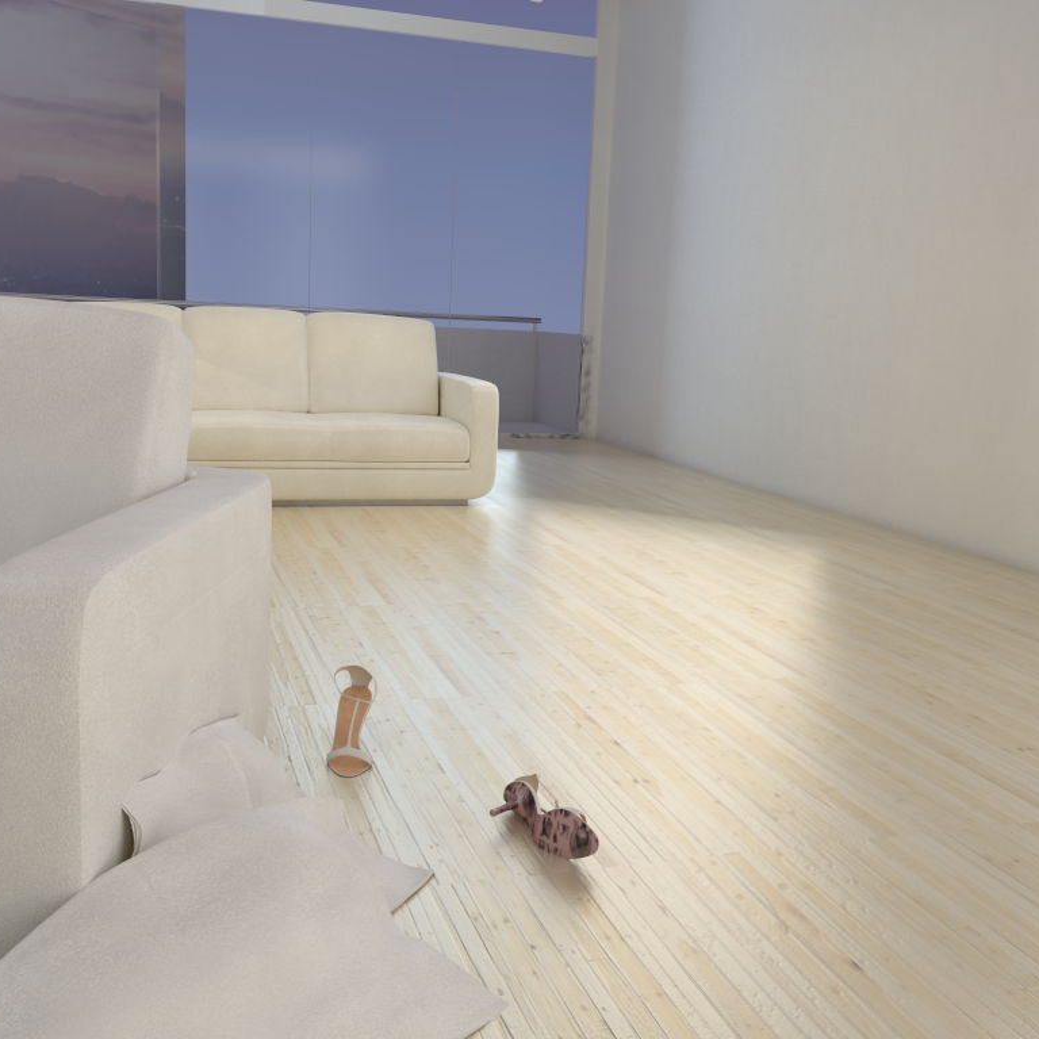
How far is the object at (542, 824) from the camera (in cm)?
202.6
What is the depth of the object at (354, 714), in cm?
236.9
